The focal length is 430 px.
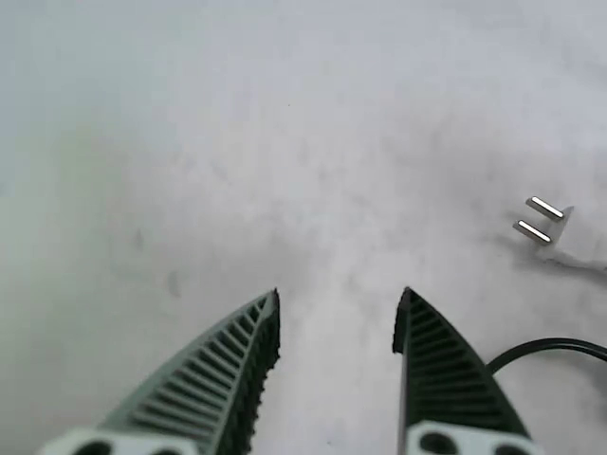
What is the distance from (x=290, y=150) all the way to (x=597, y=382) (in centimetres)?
16.1

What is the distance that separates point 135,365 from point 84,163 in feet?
0.335

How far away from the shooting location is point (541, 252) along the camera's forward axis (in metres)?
0.182

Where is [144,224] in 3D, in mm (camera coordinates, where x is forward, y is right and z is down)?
(201, -75, -2)

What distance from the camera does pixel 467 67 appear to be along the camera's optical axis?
0.212 m

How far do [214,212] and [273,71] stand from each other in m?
0.080

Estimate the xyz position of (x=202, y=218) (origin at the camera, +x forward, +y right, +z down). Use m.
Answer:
(0.200, -0.048, -0.005)

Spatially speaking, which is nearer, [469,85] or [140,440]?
[140,440]

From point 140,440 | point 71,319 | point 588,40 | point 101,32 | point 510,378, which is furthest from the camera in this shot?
point 101,32

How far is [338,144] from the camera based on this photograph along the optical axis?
206 millimetres

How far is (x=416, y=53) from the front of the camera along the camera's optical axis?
217 mm

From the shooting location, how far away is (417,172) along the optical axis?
19.9cm

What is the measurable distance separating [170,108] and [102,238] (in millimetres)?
73

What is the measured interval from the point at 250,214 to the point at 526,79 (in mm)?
148

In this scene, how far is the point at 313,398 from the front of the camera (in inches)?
6.85

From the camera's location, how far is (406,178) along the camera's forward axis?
198 millimetres

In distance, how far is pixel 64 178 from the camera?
0.212 m

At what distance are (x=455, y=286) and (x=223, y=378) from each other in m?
0.122

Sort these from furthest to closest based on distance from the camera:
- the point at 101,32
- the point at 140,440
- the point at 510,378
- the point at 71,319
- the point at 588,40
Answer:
1. the point at 101,32
2. the point at 588,40
3. the point at 71,319
4. the point at 510,378
5. the point at 140,440

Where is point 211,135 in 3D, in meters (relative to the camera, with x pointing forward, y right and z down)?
(0.212, -0.046, -0.046)

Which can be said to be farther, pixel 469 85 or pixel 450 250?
pixel 469 85

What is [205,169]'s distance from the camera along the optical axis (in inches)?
8.16
